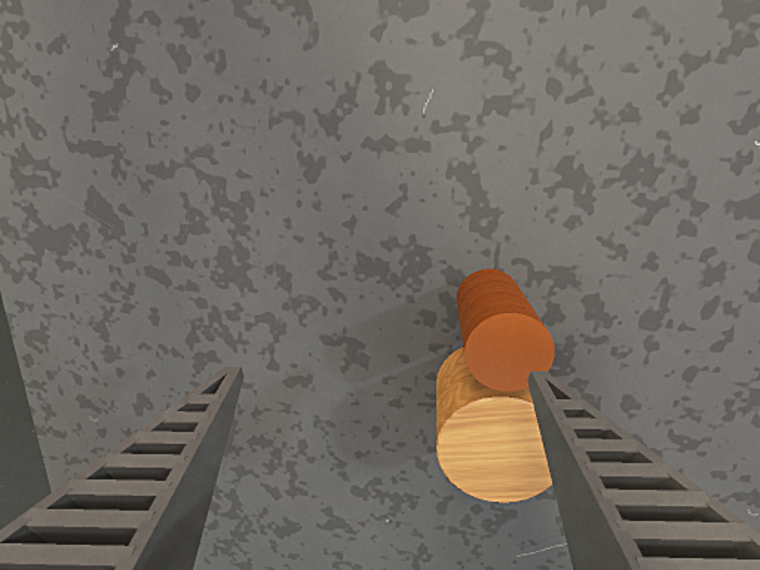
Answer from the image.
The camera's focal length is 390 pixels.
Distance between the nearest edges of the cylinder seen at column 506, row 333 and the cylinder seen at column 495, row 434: 0.008 m
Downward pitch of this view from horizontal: 71 deg
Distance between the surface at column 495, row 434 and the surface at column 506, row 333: 0.047 m
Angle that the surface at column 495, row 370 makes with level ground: 0 deg
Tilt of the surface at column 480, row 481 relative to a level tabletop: 0 deg
